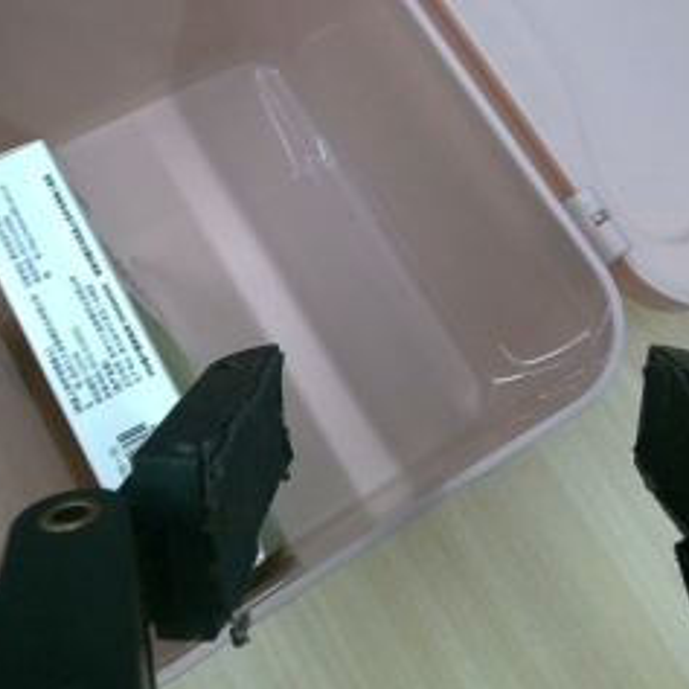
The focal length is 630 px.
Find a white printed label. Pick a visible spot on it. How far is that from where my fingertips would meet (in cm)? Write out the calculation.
Where the fingertips would meet: at (456, 385), depth ≈ 11.2 cm
White printed label: at (59, 306), depth ≈ 17.3 cm
Ahead = object depth - fingertip depth = 17.3 - 11.2 = 6.1 cm
Right of the fingertips ≈ -10.4 cm
Down from the fingertips ≈ -1.8 cm
Straight-line distance = √(ahead² + right² + down²) = √(6.1² + (-10.4)² + (-1.8)²) = 12.2 cm
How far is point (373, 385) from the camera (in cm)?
27.2
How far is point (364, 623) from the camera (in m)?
0.254
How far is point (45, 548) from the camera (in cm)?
6.0
